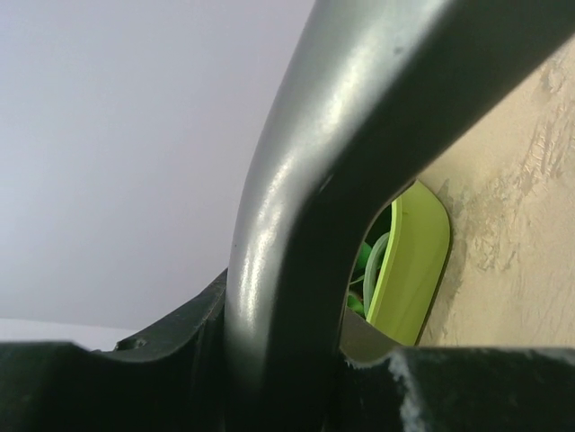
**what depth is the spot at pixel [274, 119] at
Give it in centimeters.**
Approx. 6.2 centimeters.

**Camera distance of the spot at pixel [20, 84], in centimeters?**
Approx. 53.6 centimeters.

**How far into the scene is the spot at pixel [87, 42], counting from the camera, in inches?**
Approx. 21.1 inches.

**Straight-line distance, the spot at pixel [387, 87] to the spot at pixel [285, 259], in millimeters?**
Approx. 33 millimeters.

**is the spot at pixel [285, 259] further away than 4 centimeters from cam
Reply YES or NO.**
YES.

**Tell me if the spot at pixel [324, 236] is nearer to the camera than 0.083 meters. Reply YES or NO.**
YES.

